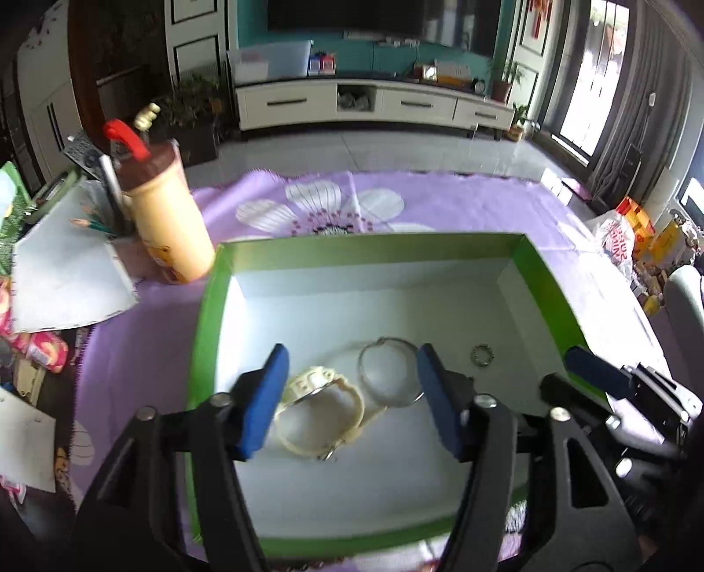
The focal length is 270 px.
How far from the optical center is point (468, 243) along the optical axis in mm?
220

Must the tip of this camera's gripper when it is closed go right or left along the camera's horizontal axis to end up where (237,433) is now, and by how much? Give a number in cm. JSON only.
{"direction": "left", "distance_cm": 3.3}

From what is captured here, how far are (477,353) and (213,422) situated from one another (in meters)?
0.217

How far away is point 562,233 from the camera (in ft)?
1.156

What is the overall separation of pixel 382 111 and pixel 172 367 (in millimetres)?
1763

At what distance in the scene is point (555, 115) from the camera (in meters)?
1.808

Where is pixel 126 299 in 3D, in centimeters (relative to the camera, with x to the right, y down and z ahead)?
(-21.7, 2.0, 19.3)

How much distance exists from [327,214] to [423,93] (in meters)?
1.636

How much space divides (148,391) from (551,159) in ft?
9.657

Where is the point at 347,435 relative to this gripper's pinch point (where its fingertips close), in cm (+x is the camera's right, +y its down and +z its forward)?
(-0.3, 6.7, 2.5)

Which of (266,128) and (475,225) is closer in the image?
(475,225)

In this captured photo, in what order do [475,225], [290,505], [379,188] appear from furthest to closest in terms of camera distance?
[379,188]
[475,225]
[290,505]

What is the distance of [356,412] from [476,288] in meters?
0.175

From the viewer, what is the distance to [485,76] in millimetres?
1527

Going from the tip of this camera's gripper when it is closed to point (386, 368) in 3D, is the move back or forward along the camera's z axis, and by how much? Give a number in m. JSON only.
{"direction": "forward", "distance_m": 0.077}

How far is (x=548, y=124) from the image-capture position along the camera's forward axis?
6.226 ft

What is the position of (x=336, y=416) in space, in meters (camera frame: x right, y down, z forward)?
(-0.012, 0.101, 0.180)

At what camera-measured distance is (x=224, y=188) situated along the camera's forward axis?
347mm

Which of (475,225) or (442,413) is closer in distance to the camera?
(442,413)

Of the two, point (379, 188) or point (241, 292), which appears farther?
point (379, 188)

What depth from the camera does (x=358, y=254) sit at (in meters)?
0.215

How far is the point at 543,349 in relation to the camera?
0.645 feet

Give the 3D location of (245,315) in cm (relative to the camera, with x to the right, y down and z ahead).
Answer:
(-9.6, 3.3, 22.8)

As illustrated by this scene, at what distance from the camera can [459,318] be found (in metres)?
0.239

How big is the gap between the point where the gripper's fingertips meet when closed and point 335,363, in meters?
0.085

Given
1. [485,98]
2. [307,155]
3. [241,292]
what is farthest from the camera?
[485,98]

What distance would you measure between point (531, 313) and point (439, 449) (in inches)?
5.91
